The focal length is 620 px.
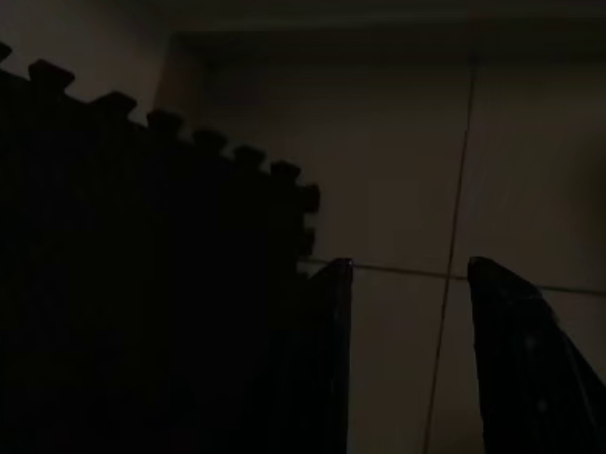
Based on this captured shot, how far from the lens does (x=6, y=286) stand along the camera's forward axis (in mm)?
474

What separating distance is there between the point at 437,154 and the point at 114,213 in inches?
15.19

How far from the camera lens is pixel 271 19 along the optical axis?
0.787 metres

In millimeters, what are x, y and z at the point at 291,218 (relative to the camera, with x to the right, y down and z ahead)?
(-13, -10, 754)

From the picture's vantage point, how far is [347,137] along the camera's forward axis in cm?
79.3

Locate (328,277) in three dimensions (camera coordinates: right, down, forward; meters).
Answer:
(0.004, 0.008, 0.100)

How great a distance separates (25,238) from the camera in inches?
19.13

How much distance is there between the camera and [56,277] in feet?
1.631

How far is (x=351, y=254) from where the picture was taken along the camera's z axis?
0.742 m

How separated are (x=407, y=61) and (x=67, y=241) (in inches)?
19.00

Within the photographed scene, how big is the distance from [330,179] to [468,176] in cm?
17.4

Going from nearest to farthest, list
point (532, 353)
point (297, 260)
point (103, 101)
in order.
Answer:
point (532, 353) → point (103, 101) → point (297, 260)

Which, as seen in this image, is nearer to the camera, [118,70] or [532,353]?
[532,353]

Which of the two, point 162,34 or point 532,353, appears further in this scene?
point 162,34

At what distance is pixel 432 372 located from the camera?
0.665 meters

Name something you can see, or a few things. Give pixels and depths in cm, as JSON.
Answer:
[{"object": "dark foam mat", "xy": [58, 299], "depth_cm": 49.6}]

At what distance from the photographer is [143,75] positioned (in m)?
0.797

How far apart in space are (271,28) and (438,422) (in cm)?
51.4
